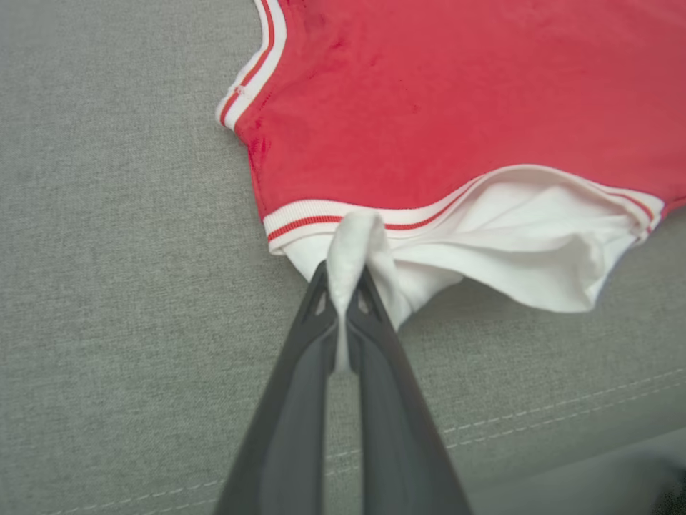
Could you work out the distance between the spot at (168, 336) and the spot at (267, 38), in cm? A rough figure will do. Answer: Roughly 17 cm
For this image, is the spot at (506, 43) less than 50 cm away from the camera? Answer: Yes
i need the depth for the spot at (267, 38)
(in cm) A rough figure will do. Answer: Roughly 20 cm
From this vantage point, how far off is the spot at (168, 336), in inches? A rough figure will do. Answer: Roughly 5 in
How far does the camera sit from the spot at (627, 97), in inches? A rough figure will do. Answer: Roughly 8 in
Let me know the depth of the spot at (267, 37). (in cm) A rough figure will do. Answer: Roughly 20 cm
